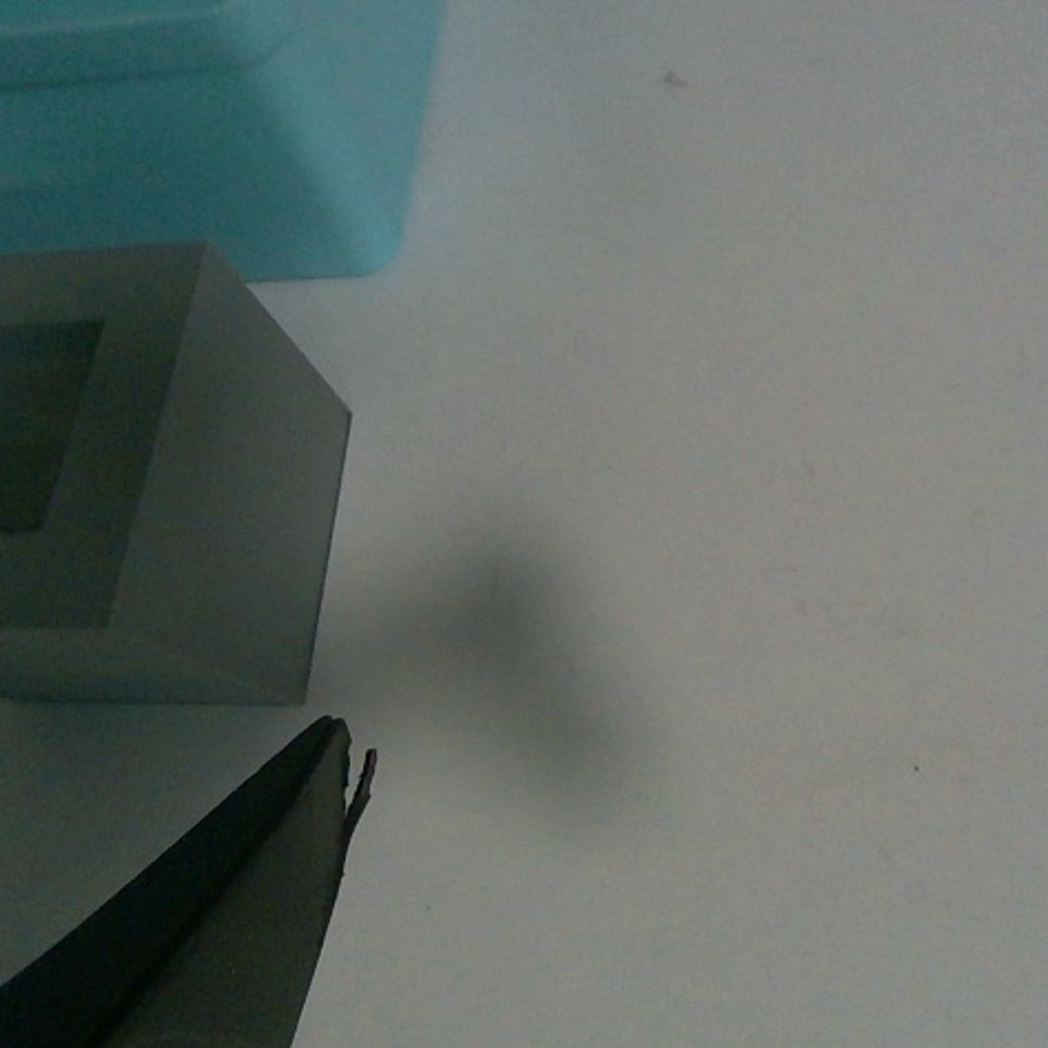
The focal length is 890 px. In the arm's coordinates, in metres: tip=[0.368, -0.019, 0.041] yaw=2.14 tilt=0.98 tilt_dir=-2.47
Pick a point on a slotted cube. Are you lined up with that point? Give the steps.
Slotted cube: at (100, 504)
Spot straight below the gripper: (707, 846)
Error right in the image: about -0.116 m
Error up in the image: about 0.056 m
Image right, in the arm's axes = (cos(yaw), sin(yaw)) = (cos(2.14), sin(2.14)) = (-0.539, 0.842)
Image up, in the arm's axes = (-sin(yaw), cos(yaw)) = (-0.842, -0.539)
Move = error right * image right + error up * image up = -0.116 * (-0.539, 0.842) + 0.056 * (-0.842, -0.539) = (0.015, -0.128) m
New position = tip + move = (0.368, -0.019) + (0.015, -0.128) = (0.383, -0.147) m
Distance to move = sqrt(0.015^2 + (-0.128)^2) = 0.129 m
Lined up (within 0.02 m)? 0.129 >= 0.02, so no
